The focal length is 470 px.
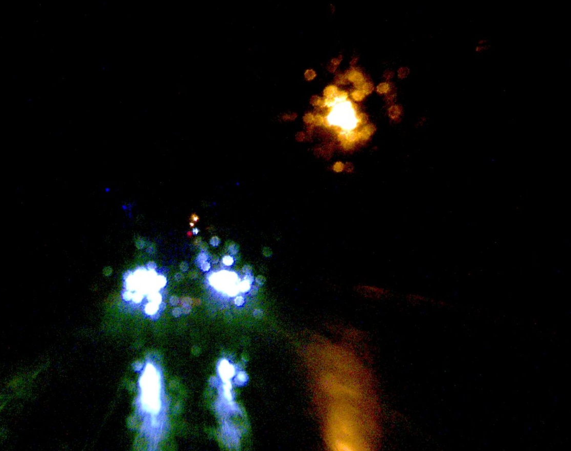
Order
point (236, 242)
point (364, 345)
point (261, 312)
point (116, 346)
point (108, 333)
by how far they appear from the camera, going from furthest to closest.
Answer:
point (236, 242)
point (261, 312)
point (108, 333)
point (364, 345)
point (116, 346)

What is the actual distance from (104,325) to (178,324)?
1.76 metres

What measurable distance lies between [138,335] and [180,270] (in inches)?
58.0

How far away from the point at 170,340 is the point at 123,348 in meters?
0.89

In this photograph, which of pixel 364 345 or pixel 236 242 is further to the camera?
pixel 236 242

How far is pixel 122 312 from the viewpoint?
10869 mm

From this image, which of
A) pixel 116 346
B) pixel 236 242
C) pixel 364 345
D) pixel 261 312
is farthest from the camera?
pixel 236 242

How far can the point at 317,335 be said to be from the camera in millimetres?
8419

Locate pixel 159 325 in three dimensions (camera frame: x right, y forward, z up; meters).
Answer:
(-2.54, 9.23, -2.05)

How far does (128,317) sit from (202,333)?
2742mm

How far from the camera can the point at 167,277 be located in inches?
333

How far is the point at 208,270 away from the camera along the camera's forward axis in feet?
30.6

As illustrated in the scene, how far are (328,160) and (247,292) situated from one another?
328 inches

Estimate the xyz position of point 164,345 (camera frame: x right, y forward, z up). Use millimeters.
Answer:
(-1981, 7512, -2004)

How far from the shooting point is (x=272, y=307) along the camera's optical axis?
39.1 ft

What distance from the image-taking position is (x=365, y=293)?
15.6 meters

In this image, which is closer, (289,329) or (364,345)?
(364,345)

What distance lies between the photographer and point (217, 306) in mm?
8756

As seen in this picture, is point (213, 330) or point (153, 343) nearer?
point (153, 343)

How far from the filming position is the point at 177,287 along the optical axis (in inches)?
331

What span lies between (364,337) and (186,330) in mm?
3079

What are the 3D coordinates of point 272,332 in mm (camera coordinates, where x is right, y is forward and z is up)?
(-224, 8527, -1939)

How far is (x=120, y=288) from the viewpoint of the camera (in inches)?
670
